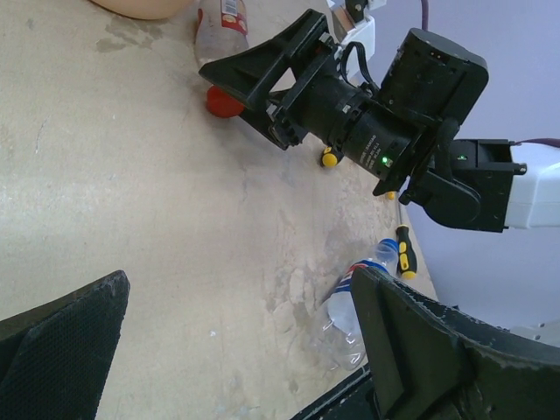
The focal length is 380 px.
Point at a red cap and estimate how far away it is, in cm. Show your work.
Location: (223, 107)
Endpoints: (206, 95), (237, 115)
Span in pixels = sqrt((237 - 206)**2 + (115 - 95)**2) = 37 px
Real span ~ 3.9 cm
Depth = focal length * real span / span in pixels = 380 * 3.9 / 37 = 40.1 cm
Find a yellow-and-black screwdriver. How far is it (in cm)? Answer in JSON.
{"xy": [409, 262], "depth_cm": 60.2}
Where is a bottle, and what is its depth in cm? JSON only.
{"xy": [336, 341], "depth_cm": 36.0}
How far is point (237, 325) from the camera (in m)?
0.340
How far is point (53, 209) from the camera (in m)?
0.259
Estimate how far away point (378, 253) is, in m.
0.516
